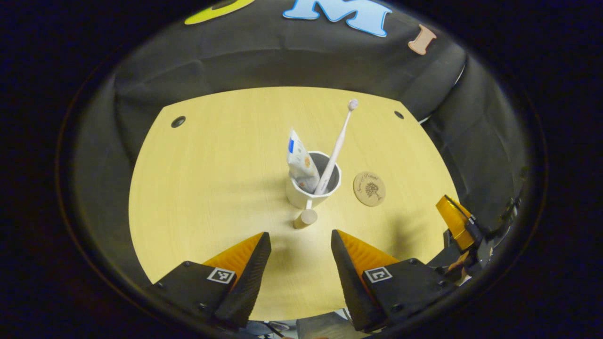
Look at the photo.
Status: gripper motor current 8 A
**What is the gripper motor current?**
The gripper motor current is 8 A.

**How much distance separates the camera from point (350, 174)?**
12.7 inches

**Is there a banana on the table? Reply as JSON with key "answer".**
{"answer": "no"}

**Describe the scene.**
A white mug holding a toothbrush and a tube sits on a pale wooden table, with a round coaster beside it. Black and orange gripper fingers reach in from the bottom edge. Dark fabric surrounds the table, with colourful letters at the top.

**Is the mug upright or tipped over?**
The mug is standing upright.

